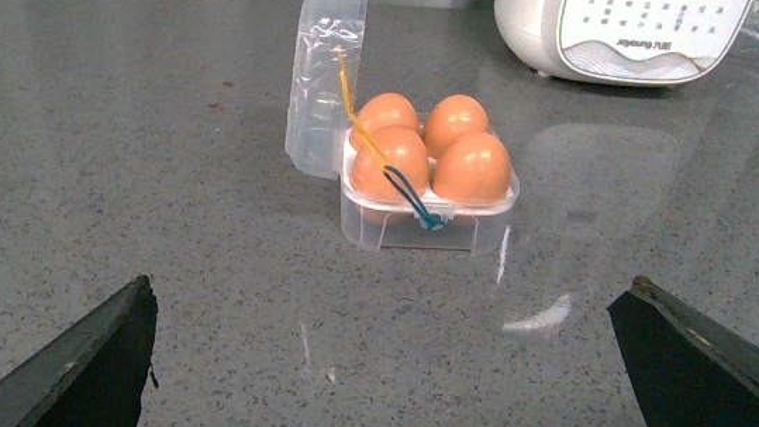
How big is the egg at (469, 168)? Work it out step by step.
Physical size ≈ 4.0 cm
Edge pixels: (435, 168), (510, 168)
Size in pixels = 510 − 435 = 75 px
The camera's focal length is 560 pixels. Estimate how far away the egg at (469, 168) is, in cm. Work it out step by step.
Distance = focal length × physical size ÷ size in pixels = 560 × 4.0 ÷ 75 = 29.9 cm
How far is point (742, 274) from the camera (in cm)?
31.3
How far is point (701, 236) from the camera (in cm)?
34.3
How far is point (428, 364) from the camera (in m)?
0.251
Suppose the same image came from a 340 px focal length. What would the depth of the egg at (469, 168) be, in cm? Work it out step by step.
Distance = focal length × physical size ÷ size in pixels = 340 × 4.0 ÷ 75 = 18.1 cm
